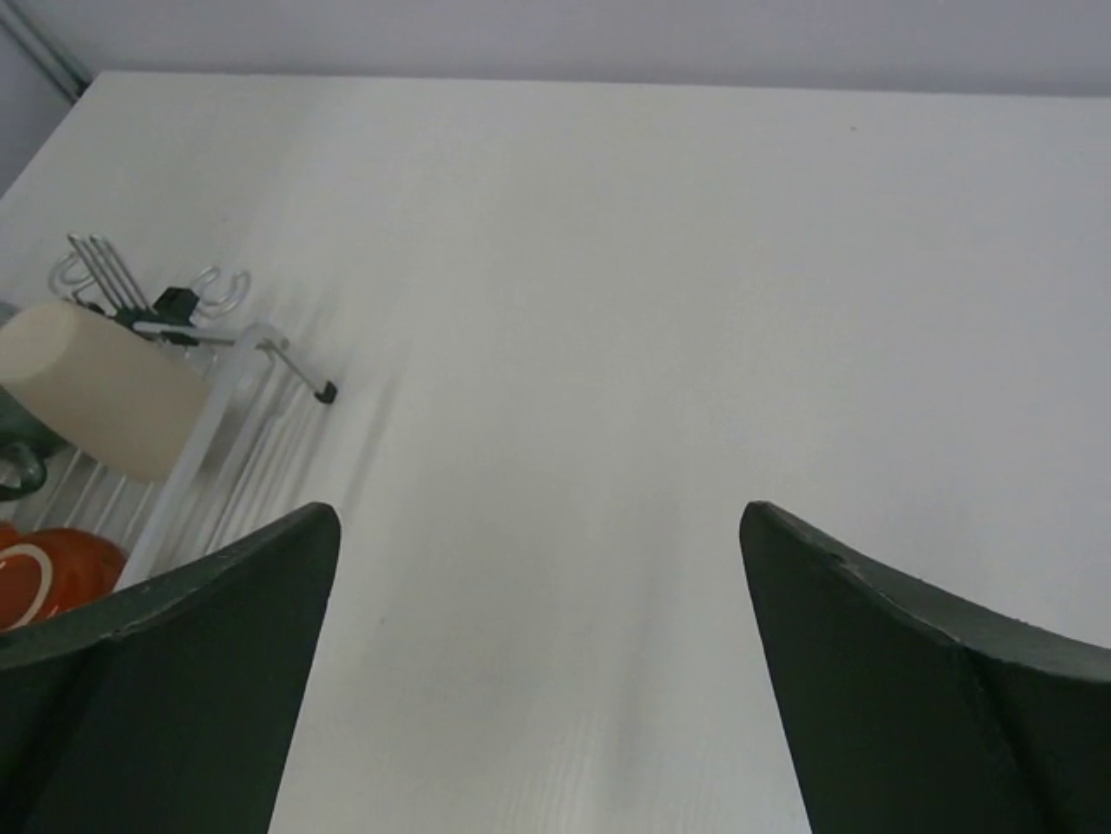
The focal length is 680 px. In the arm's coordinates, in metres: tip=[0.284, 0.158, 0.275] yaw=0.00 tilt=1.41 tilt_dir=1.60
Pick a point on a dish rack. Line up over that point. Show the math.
Dish rack: at (217, 490)
Going straight down, the gripper lands at: (629, 698)
Error right in the image: about -0.278 m
Error up in the image: about 0.142 m
Image right, in the arm's axes = (cos(yaw), sin(yaw)) = (cos(0.00), sin(0.00)) = (1.000, 0.000)
Image up, in the arm's axes = (-sin(yaw), cos(yaw)) = (0.000, 1.000)
Move = error right * image right + error up * image up = -0.278 * (1.000, 0.000) + 0.142 * (0.000, 1.000) = (-0.278, 0.142) m
Target = tip + move = (0.284, 0.158) + (-0.278, 0.142) = (0.006, 0.300) m
Distance to move = sqrt((-0.278)^2 + 0.142^2) = 0.312 m
Already lined up (within 0.02 m)? 0.312 >= 0.02, so no
